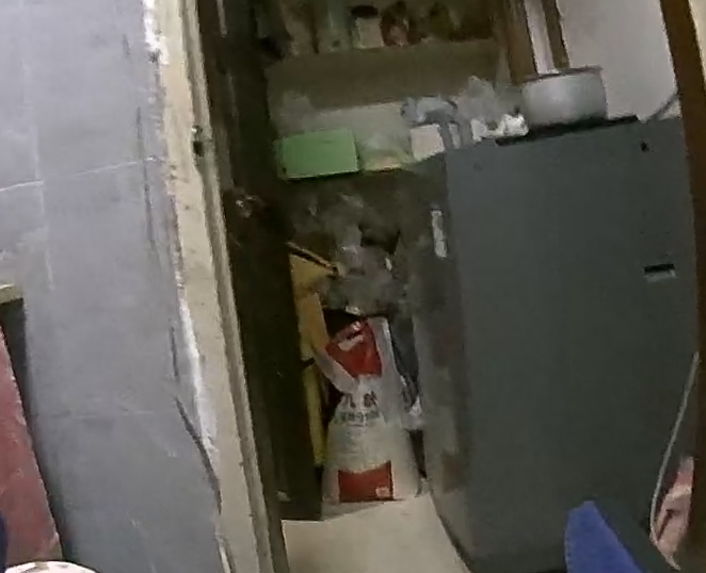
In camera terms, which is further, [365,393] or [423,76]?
[423,76]

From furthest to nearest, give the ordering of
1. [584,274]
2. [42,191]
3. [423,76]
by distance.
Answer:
1. [423,76]
2. [584,274]
3. [42,191]

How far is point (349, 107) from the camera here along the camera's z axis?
2039 mm

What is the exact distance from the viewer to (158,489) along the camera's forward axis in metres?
0.77

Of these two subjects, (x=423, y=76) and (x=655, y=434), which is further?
(x=423, y=76)

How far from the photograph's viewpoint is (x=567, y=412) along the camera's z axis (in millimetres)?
1143

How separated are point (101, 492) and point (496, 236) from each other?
74.4 cm

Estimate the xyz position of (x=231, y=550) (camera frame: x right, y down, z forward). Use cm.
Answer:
(-15.1, 33.8, 78.3)

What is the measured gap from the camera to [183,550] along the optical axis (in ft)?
2.54

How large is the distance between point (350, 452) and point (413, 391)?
23.1cm

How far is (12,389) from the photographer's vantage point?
2.137 feet

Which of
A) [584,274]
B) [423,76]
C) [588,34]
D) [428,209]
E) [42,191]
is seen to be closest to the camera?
[42,191]

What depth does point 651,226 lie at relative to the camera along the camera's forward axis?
3.696 feet

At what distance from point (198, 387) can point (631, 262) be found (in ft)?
2.64

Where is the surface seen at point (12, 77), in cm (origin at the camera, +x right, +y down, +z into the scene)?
(-41.6, -26.8, 70.8)

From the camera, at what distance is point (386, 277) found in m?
1.71

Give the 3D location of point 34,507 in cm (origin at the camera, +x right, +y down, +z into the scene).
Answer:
(-36.2, 25.4, 65.9)

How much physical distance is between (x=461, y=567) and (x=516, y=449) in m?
0.35

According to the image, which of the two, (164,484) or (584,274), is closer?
(164,484)

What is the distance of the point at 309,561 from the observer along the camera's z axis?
141.6cm

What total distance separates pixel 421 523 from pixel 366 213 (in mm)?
832

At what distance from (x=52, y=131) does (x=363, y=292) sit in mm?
1106

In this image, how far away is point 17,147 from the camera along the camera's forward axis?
2.352 feet
